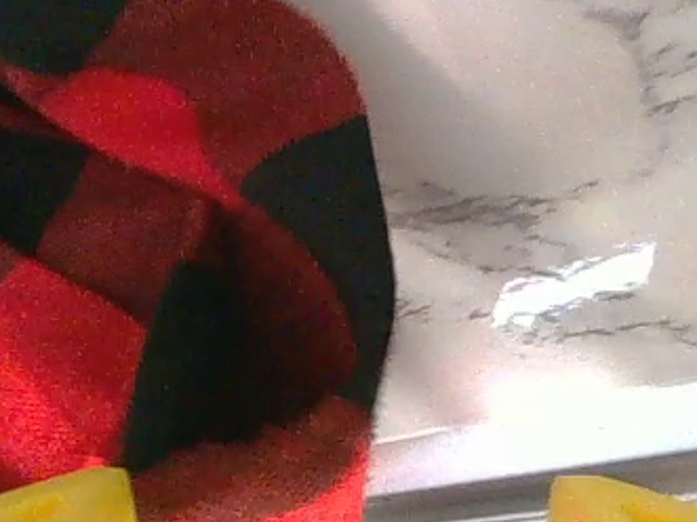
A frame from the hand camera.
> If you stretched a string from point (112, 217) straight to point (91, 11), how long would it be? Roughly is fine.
~4 cm.
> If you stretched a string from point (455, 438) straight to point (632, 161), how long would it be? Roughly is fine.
~6 cm.
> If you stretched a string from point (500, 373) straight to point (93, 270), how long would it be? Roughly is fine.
~7 cm.
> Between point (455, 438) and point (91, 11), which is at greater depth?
Point (455, 438).
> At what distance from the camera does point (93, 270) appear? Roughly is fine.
~14 cm.
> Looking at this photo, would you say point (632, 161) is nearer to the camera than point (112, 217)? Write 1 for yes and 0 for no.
1
